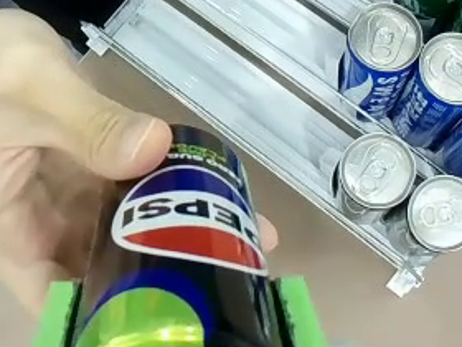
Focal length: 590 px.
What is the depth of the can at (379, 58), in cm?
41.0
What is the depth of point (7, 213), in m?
0.188
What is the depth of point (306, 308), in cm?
12.9
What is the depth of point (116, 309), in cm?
11.1
